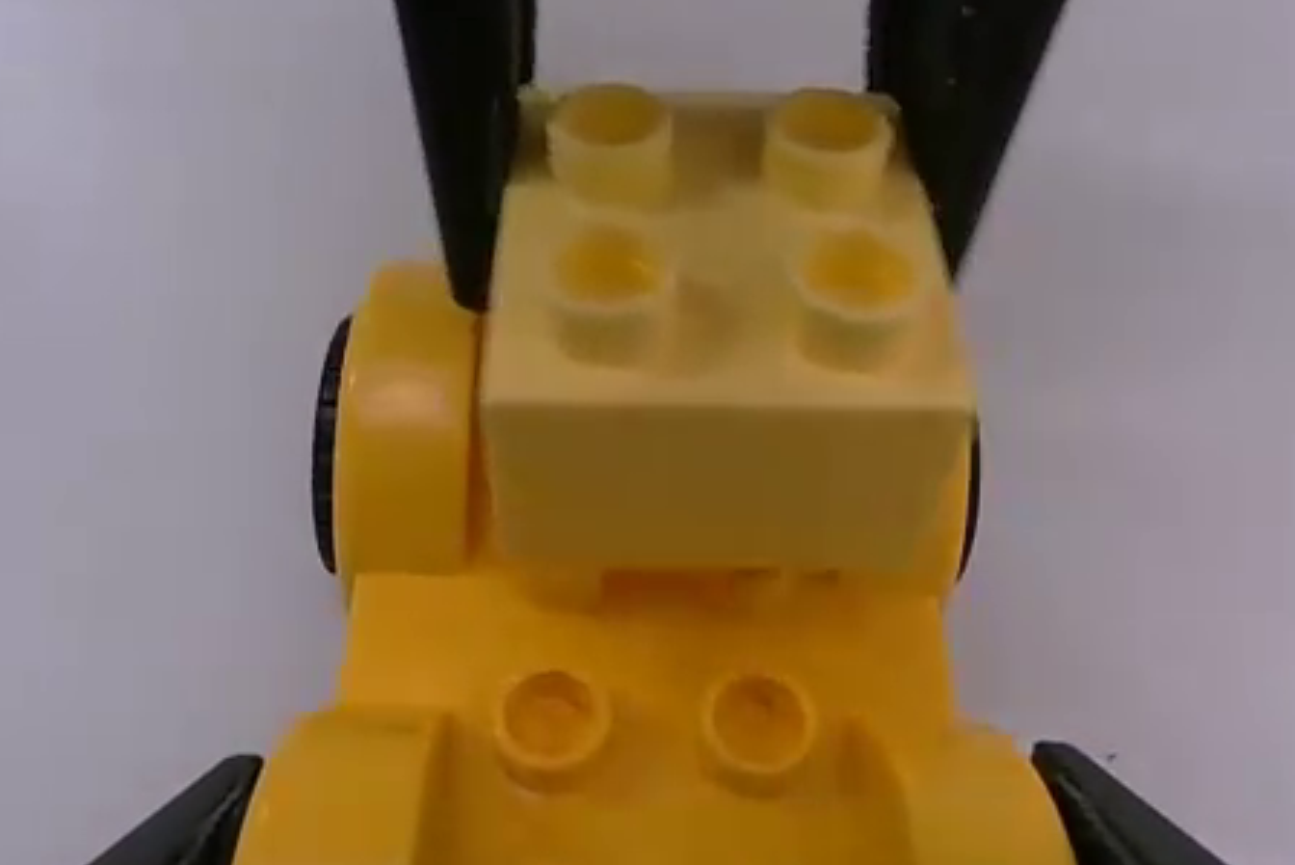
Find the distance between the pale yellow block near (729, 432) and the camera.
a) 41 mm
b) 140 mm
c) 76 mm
c)

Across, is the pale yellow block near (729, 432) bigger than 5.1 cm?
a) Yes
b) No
b)

